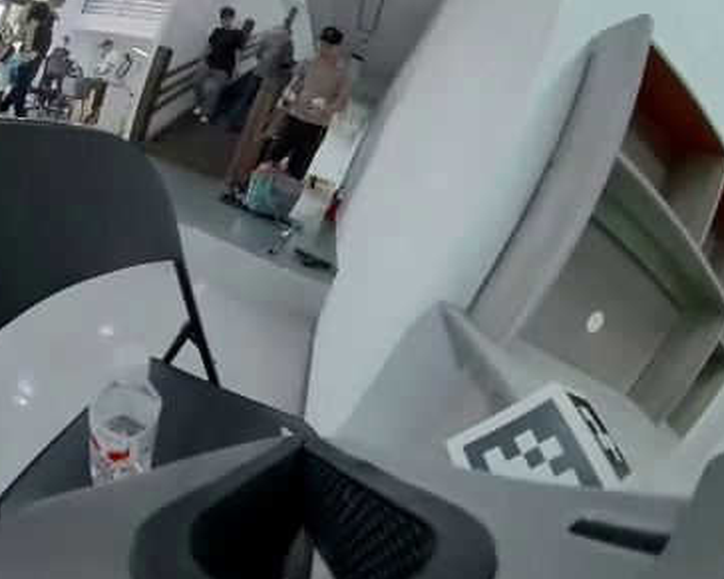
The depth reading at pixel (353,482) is 0.07m.
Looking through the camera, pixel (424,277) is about 0.60m away.
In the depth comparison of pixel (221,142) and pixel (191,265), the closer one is pixel (191,265).
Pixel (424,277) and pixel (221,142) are 3.89m apart.
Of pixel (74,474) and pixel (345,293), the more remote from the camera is pixel (345,293).
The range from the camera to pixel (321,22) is 3.02m.
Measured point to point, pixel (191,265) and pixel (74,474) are 1.50m apart.
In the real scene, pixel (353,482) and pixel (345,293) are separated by 1.20m, point to point.
